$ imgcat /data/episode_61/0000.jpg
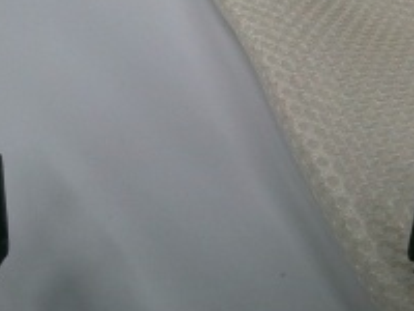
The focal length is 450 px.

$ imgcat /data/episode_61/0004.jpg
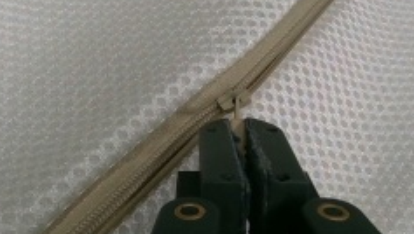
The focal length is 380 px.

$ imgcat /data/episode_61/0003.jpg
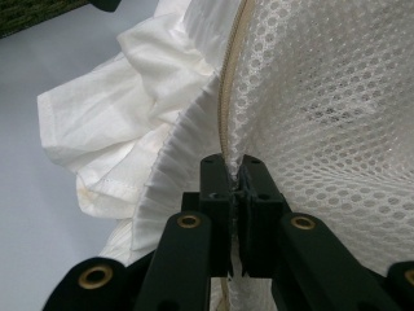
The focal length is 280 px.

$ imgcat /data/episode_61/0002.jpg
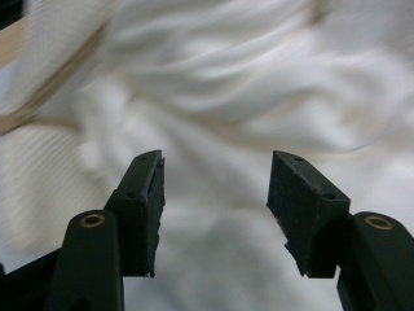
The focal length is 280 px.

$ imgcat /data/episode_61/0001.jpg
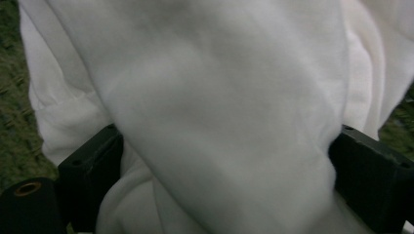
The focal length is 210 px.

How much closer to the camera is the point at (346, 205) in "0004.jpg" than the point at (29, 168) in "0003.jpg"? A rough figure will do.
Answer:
0.15 m
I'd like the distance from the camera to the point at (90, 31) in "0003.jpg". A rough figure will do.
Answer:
0.33 m
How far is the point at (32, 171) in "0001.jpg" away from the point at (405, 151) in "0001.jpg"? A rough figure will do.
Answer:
0.25 m
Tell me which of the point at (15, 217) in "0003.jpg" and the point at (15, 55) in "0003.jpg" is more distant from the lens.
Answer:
the point at (15, 55) in "0003.jpg"
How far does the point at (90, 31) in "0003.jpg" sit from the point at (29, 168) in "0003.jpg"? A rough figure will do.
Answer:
0.19 m
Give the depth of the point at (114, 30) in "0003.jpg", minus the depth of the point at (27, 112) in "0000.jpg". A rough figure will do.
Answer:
0.20 m
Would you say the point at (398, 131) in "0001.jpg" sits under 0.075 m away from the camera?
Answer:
no
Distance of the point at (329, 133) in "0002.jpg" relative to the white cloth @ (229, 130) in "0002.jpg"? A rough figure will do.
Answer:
0.08 m
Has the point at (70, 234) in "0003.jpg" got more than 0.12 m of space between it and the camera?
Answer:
yes
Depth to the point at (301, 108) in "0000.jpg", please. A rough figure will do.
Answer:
0.12 m
